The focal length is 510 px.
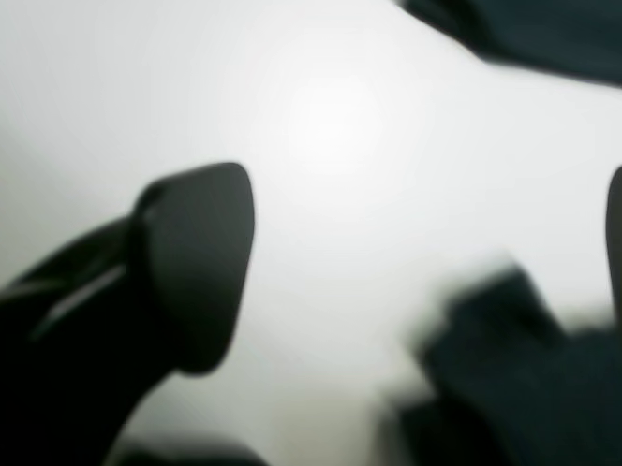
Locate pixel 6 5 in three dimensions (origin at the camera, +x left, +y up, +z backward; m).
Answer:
(0.120, 0.093, -0.238)

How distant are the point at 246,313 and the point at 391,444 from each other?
0.261 feet

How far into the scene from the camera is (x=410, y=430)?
0.687 ft

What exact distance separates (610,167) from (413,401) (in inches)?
6.35

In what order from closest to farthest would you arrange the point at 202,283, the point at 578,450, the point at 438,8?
the point at 202,283
the point at 578,450
the point at 438,8

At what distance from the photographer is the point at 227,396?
0.686 feet

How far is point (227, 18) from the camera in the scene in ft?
0.803

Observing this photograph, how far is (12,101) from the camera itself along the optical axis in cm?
22.9

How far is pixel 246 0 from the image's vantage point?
248 mm

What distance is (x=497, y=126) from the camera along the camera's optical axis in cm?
24.5

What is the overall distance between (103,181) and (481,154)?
6.44 inches

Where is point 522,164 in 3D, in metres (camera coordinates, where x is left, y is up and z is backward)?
(-0.106, 0.035, -0.241)

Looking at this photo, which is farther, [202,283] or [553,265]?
[553,265]

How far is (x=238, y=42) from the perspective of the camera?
9.55 inches

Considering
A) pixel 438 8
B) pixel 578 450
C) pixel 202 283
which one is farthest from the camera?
pixel 438 8

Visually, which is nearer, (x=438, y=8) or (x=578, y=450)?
(x=578, y=450)

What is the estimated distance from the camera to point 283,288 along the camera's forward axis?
22.0 centimetres

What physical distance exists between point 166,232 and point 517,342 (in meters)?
0.187

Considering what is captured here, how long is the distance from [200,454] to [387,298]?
0.300 ft

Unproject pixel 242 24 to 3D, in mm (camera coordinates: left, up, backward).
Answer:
(30, 95, -245)

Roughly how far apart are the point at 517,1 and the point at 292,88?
134 millimetres

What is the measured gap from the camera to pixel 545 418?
8.15 inches
